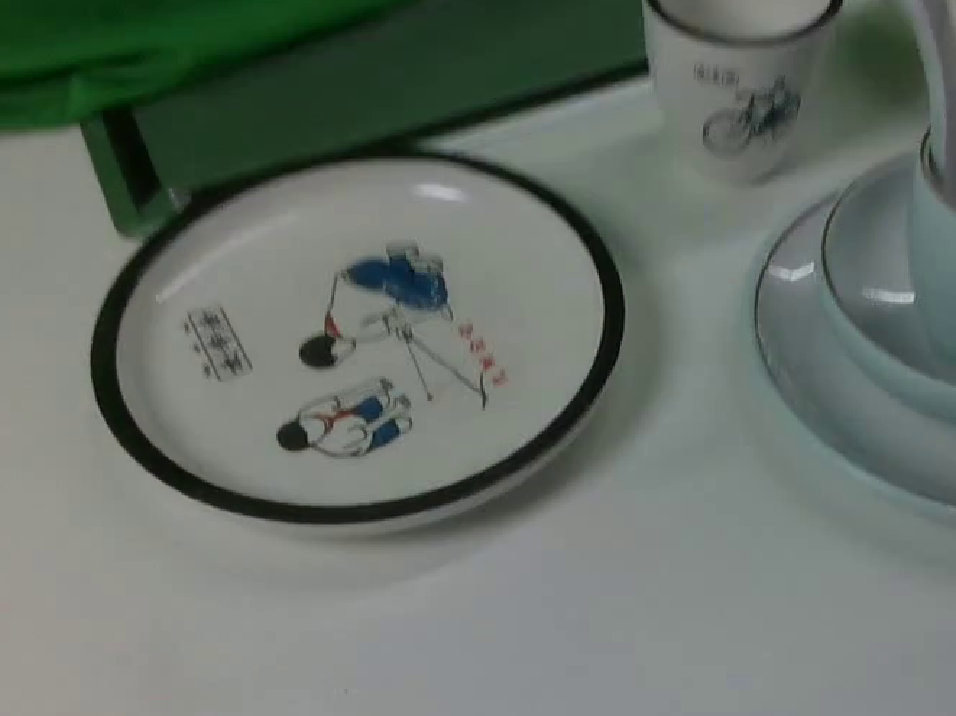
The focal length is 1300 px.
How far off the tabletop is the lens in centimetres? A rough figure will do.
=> 35 cm
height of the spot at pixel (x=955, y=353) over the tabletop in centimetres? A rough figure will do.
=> 2 cm
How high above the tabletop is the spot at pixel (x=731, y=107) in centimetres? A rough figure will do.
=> 5 cm
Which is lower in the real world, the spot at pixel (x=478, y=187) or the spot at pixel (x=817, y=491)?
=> the spot at pixel (x=817, y=491)
